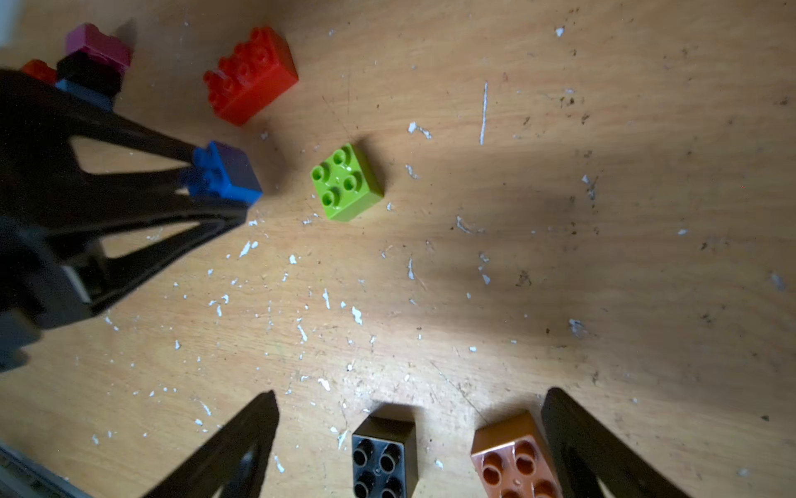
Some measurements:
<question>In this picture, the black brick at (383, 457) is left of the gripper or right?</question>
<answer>Left</answer>
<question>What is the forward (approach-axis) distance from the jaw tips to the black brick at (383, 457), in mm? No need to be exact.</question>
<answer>Around 21 millimeters</answer>
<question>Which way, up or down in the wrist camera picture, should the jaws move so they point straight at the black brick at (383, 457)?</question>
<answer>Down</answer>
